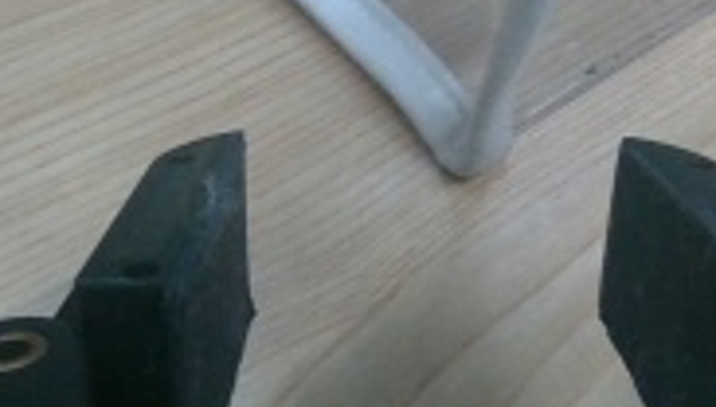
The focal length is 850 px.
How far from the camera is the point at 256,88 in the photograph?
0.502 ft

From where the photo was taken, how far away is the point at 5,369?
0.069 meters

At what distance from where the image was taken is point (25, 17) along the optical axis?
0.161 metres

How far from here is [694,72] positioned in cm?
15.5

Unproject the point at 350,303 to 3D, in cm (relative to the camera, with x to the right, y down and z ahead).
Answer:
(-0.1, 1.5, 13.3)

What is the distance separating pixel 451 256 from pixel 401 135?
0.025 metres

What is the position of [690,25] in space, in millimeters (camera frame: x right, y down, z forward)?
(63, -34, 161)

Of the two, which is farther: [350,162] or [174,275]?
[350,162]

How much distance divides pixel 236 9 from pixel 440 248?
6.3cm

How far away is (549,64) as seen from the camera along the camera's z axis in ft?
0.512

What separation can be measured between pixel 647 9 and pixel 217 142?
0.330 ft

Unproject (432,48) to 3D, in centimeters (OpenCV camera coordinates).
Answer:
(1.4, -2.9, 15.8)

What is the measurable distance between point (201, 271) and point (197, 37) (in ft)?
0.289

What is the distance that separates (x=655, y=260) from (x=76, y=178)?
96 millimetres

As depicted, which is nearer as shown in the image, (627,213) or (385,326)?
(627,213)

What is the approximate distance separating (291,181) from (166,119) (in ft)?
0.085

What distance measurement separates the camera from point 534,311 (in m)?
0.133

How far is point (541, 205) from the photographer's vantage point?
0.142 meters

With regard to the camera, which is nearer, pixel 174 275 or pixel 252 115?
pixel 174 275

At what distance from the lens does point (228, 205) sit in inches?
3.72

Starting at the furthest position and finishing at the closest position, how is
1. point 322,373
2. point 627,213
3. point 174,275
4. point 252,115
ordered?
point 252,115 → point 322,373 → point 627,213 → point 174,275

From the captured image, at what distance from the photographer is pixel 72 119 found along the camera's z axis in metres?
0.150

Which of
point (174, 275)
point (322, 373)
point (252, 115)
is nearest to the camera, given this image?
point (174, 275)
